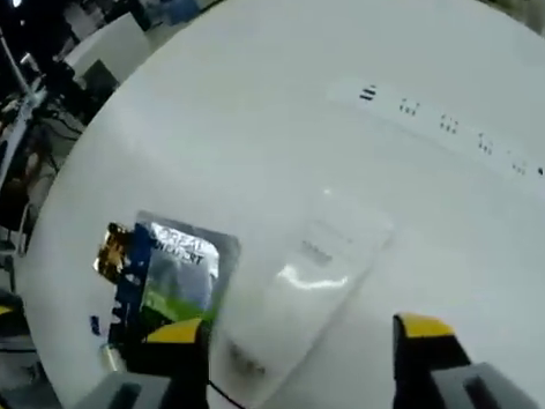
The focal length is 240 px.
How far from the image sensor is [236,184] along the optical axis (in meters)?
0.20

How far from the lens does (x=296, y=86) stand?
23.3cm

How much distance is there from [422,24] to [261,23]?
10.30 inches

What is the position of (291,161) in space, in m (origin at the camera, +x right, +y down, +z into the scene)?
(0.015, -0.036, 0.197)

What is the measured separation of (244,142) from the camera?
21.9 cm

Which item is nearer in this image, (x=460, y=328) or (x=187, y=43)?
(x=460, y=328)

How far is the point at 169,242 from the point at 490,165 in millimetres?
290

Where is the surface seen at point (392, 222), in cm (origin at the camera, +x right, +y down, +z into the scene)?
(8.3, 1.2, 15.5)

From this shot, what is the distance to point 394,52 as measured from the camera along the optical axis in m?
0.22

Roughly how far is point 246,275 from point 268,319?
35 mm

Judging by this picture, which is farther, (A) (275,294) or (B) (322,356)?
(A) (275,294)

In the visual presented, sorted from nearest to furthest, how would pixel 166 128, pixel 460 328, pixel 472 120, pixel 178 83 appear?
1. pixel 460 328
2. pixel 472 120
3. pixel 166 128
4. pixel 178 83

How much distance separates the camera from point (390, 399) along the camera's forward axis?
0.349 feet

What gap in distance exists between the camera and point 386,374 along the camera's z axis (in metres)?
0.12

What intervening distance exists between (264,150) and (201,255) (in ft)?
0.34

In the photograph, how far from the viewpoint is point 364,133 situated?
0.19m

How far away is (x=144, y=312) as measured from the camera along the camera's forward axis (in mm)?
176

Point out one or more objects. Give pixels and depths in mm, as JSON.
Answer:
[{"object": "white tube", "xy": [305, 281], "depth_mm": 156}, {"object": "power strip", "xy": [453, 135], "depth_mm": 164}, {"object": "sachets", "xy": [173, 269], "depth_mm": 184}]
